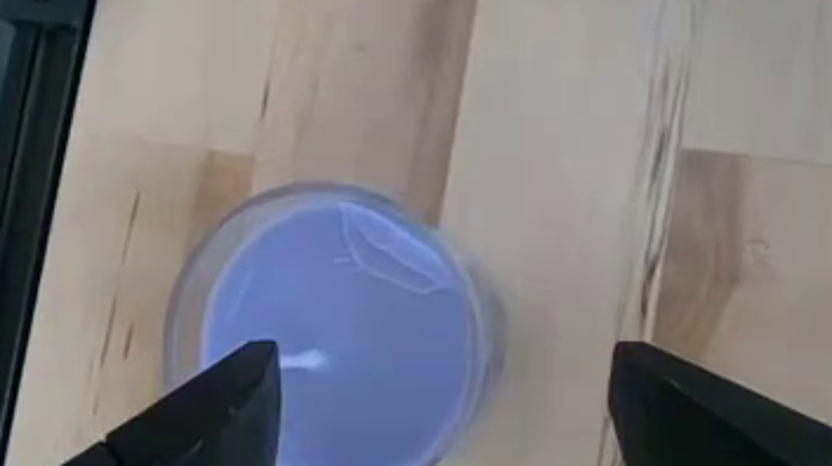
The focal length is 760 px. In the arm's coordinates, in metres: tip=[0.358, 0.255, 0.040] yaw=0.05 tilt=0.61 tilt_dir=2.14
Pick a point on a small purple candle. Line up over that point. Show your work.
Small purple candle: at (321, 276)
Going straight down, the gripper lands at: (477, 367)
Gap right in the picture ≈ -0.025 m
Gap up in the picture ≈ 0.014 m
Picture right, in the arm's axes = (cos(yaw), sin(yaw)) = (cos(0.05), sin(0.05)) = (0.999, 0.050)
Picture up, in the arm's axes = (-sin(yaw), cos(yaw)) = (-0.050, 0.999)
Move = gap right · picture right + gap up · picture up = -0.025 · (0.999, 0.050) + 0.014 · (-0.050, 0.999) = (-0.026, 0.013) m
New position = tip + move = (0.358, 0.255) + (-0.026, 0.013) = (0.332, 0.268) m
Distance to move = √((-0.026)² + 0.013²) = 0.029 m
Lined up to begin with (within 0.02 m)? 0.029 ≥ 0.02, so no
